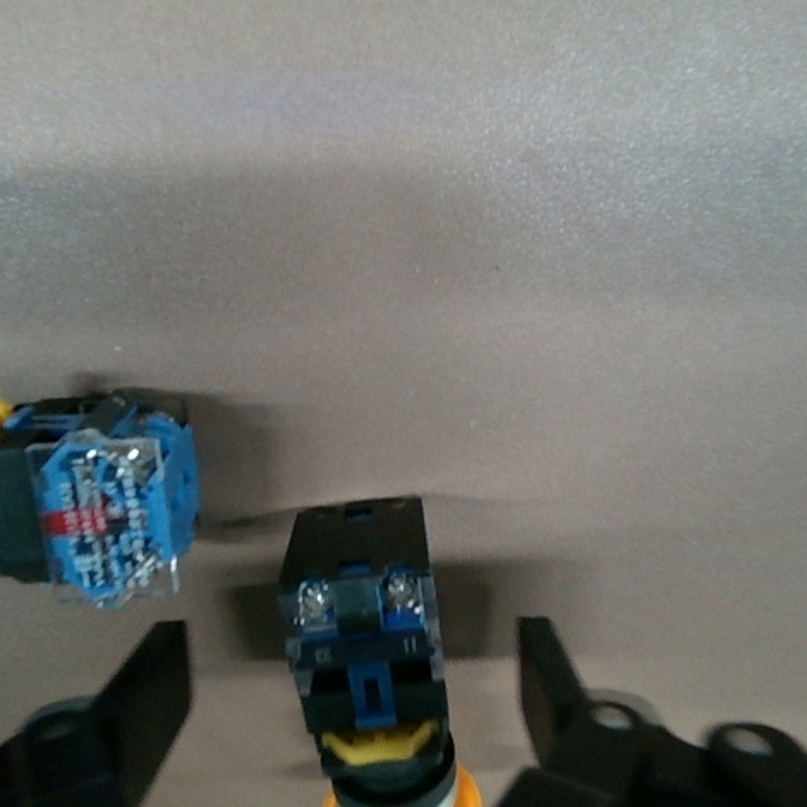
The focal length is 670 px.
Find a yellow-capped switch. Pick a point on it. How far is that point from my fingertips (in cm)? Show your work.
Where the fingertips would meet: at (353, 639), depth ≈ 16.4 cm
Yellow-capped switch: at (368, 646), depth ≈ 12.7 cm
Ahead = object depth - fingertip depth = 12.7 - 16.4 = -3.7 cm
Right of the fingertips ≈ 0.5 cm
Down from the fingertips ≈ -1.2 cm
Straight-line distance = √(ahead² + right² + down²) = √((-3.7)² + 0.5² + (-1.2)²) = 3.9 cm
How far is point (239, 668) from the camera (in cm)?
16.7
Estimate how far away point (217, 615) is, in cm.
16.2
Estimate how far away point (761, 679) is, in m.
0.169
